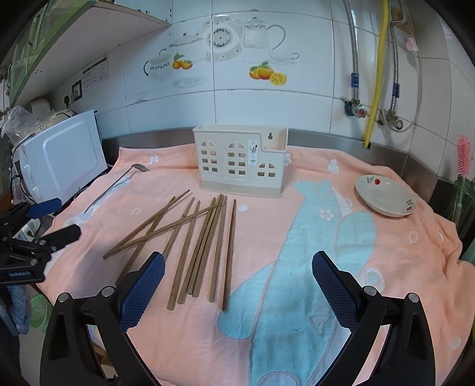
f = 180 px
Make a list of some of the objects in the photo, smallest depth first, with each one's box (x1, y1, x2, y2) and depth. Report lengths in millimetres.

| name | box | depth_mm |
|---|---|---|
| blue cloth | [217, 180, 376, 386] | 163 |
| wooden chopstick | [167, 201, 200, 310] | 202 |
| wooden chopstick | [177, 197, 216, 304] | 208 |
| wooden chopstick | [209, 196, 227, 302] | 222 |
| wooden chopstick | [187, 194, 222, 295] | 235 |
| wooden chopstick | [116, 196, 176, 286] | 236 |
| wooden chopstick | [222, 199, 237, 312] | 244 |
| wooden chopstick | [192, 195, 224, 298] | 247 |
| wooden chopstick | [162, 197, 195, 262] | 278 |
| wooden chopstick | [104, 204, 218, 257] | 314 |
| white plastic basket | [193, 124, 288, 197] | 357 |
| white floral plate | [355, 175, 417, 217] | 361 |

